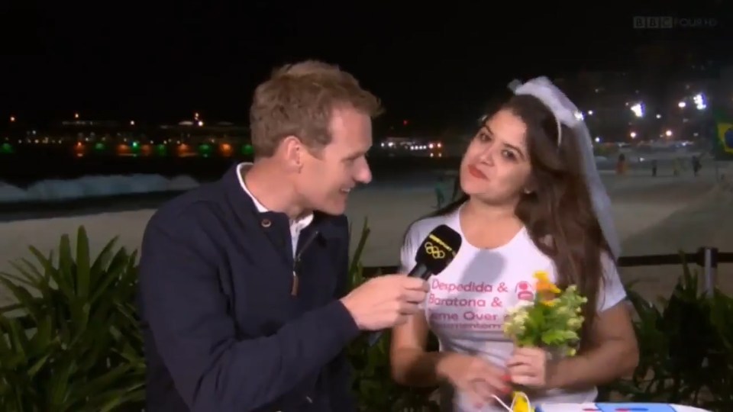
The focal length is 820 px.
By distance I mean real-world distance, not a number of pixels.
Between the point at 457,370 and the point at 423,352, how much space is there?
0.17 meters

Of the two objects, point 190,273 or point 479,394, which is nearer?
point 190,273

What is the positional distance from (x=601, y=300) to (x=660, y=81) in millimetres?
4797

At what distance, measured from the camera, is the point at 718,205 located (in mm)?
9930

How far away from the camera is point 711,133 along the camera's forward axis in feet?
19.8

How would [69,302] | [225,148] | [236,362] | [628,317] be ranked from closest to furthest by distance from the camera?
[236,362], [628,317], [69,302], [225,148]

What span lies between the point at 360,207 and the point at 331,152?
15.5 m

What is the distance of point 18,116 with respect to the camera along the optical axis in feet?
62.5

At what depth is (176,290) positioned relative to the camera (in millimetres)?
1280

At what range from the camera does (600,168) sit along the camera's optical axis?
242 cm

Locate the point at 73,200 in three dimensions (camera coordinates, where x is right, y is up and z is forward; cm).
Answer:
(-826, 16, 2328)

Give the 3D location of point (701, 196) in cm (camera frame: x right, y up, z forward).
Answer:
(408, 12, 1005)

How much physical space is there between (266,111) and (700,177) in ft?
25.4

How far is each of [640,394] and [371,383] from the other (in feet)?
3.43

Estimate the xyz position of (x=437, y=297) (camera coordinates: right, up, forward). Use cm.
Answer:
(16, -20, 183)

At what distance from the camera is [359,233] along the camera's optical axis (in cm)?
1245

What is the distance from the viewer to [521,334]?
1.37 m

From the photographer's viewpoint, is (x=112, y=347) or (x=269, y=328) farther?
(x=112, y=347)

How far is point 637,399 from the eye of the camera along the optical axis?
316 cm

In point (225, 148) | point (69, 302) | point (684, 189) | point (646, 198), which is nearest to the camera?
point (69, 302)

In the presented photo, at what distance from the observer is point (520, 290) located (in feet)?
5.86

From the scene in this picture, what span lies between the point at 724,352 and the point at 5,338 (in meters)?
2.56

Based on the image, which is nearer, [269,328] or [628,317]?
[269,328]
